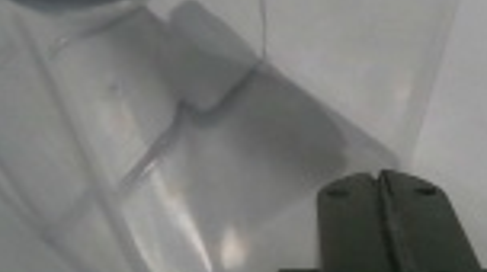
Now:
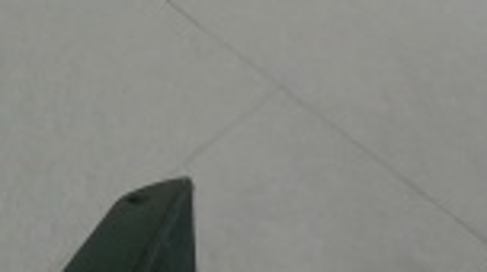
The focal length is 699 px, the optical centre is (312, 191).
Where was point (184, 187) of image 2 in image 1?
on the gripper
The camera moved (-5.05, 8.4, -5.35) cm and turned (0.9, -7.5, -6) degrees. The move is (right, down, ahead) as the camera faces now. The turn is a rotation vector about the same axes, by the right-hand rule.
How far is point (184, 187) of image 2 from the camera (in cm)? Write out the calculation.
In image 1: it moves with the camera, so can't triangulate
Depth ≈ 9.7 cm
